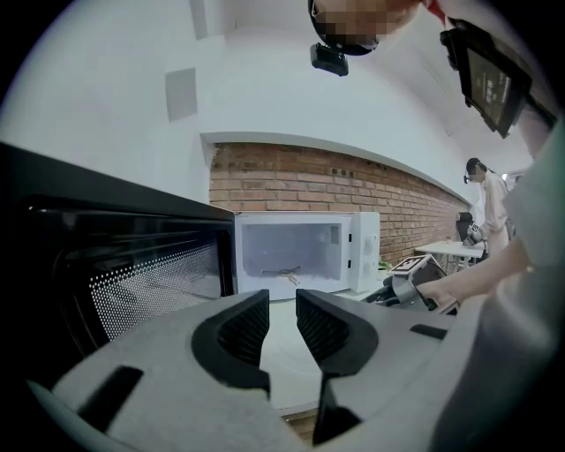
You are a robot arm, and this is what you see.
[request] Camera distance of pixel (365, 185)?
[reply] approx. 81.4 cm
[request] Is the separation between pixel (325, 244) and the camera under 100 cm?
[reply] yes
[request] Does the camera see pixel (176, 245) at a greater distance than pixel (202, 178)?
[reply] no
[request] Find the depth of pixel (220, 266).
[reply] approx. 24.7 cm
